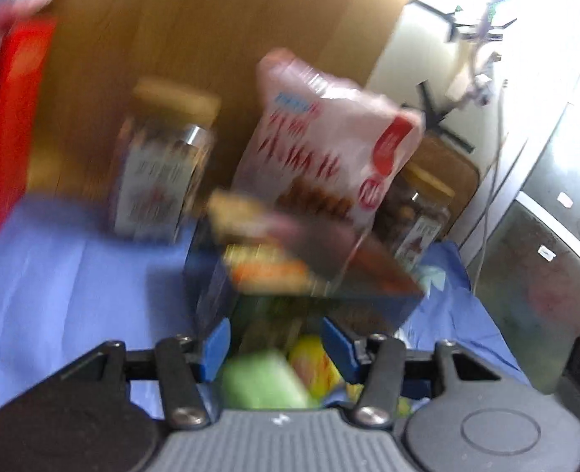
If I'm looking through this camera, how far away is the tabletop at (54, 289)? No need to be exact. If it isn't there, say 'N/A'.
Roughly 19 centimetres.

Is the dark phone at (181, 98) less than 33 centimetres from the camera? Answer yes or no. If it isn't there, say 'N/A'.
N/A

